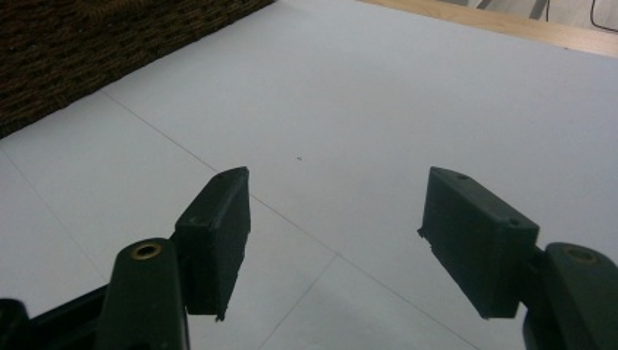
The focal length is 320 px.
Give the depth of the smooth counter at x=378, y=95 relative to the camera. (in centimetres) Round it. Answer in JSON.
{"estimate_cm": 27}

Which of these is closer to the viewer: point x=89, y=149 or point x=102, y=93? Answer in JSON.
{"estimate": "point x=89, y=149"}

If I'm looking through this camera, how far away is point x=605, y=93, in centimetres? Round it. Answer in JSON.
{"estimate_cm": 25}

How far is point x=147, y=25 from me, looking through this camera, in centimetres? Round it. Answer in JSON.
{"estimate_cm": 32}

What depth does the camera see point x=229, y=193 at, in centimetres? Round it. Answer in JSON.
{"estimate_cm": 8}

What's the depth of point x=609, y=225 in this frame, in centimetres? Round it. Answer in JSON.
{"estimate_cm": 17}

